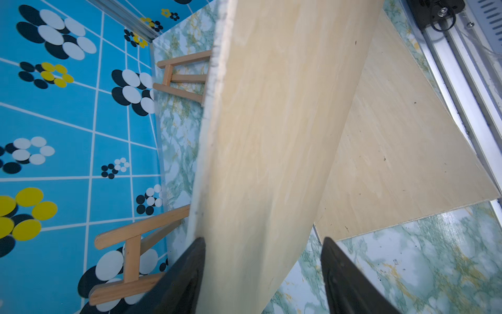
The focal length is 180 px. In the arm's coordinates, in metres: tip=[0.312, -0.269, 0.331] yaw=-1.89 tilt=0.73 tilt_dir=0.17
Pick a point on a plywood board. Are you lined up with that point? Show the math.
Plywood board: pixel (406, 172)
Spot straight below the gripper: (315, 195)
Offset right in the picture: about 0.165 m
Offset up in the picture: about 0.044 m
Picture right, in the arm's axes = (cos(yaw), sin(yaw)) = (cos(-1.89), sin(-1.89)) = (-0.314, -0.949)
Picture up, in the arm's axes = (-sin(yaw), cos(yaw)) = (0.949, -0.314)
Move = offset right * picture right + offset up * picture up = 0.165 * (-0.314, -0.949) + 0.044 * (0.949, -0.314) = (-0.010, -0.170) m
Target = tip + move = (0.312, -0.269) + (-0.010, -0.170) = (0.302, -0.439) m
Length of the move = sqrt((-0.010)^2 + (-0.170)^2) = 0.170 m
Lined up (within 0.02 m)? 0.170 >= 0.02, so no
